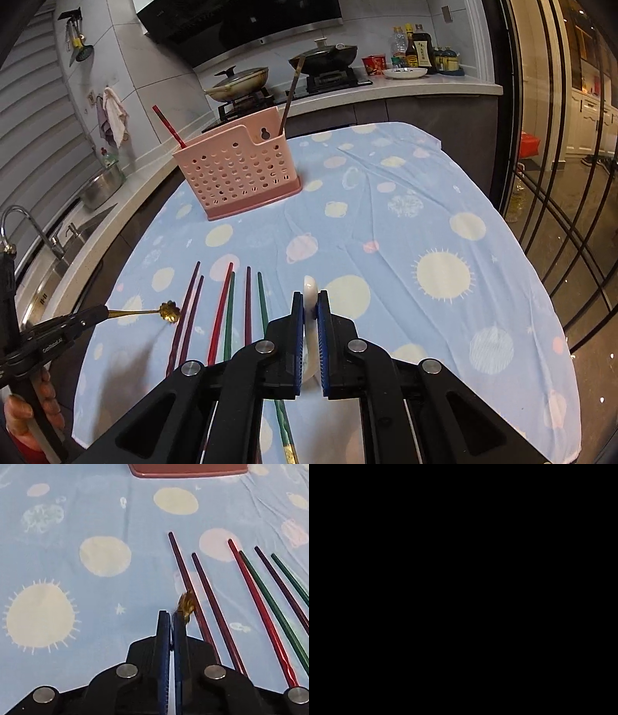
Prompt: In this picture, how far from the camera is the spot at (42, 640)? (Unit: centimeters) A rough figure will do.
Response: 20

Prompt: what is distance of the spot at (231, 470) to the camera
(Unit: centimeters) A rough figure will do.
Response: 36

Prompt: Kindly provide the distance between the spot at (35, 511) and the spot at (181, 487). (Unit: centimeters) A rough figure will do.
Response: 19

